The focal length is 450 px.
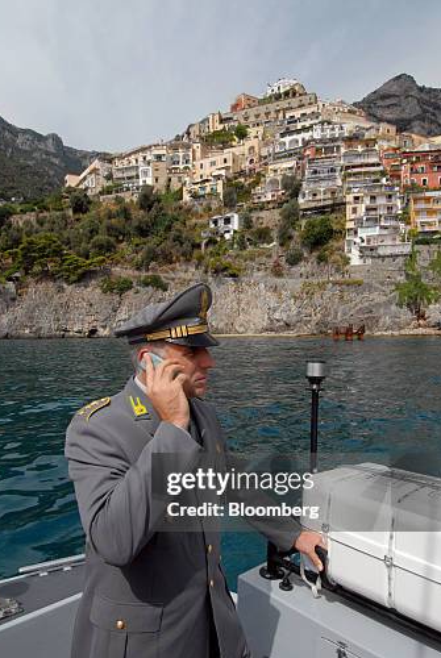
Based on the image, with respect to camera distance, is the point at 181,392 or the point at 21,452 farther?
the point at 21,452

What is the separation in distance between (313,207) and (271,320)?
26.5 metres

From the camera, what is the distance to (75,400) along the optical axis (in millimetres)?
15924

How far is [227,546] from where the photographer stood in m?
5.50

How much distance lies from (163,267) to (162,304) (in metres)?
73.5

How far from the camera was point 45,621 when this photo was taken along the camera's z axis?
8.43 ft

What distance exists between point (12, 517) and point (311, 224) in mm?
69459

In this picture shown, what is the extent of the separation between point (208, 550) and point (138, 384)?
0.73 metres

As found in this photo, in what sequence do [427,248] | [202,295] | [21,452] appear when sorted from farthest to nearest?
[427,248] → [21,452] → [202,295]

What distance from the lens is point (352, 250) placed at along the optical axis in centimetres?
6663

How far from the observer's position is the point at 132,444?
1.58 m

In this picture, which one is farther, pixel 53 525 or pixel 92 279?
pixel 92 279

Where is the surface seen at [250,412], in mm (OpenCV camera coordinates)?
(939, 2608, 13881)

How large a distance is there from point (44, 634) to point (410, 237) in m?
72.9

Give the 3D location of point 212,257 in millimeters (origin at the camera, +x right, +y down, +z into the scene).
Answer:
(-1288, -11314, 72315)

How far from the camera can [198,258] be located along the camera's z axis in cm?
7384

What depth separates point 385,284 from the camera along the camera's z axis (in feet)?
201

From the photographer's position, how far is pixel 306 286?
206 ft

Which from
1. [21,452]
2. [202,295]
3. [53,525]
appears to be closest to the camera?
[202,295]

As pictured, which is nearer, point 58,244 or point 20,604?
point 20,604

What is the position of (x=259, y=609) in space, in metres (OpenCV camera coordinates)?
(0.21, 1.47, 2.27)

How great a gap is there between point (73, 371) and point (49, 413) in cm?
1189

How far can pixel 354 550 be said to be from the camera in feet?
6.63
